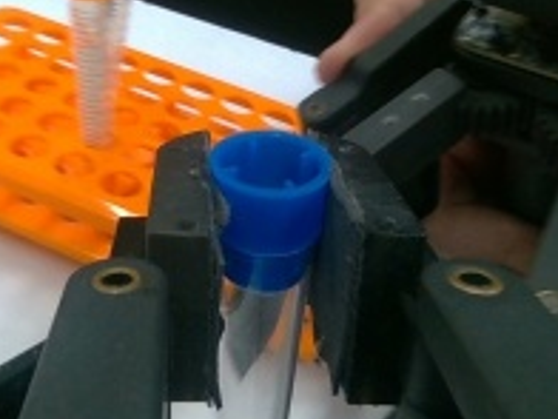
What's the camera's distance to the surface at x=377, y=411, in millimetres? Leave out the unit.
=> 265
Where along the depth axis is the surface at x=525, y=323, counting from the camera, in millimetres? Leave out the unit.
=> 70
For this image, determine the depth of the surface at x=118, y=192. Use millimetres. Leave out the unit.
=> 258
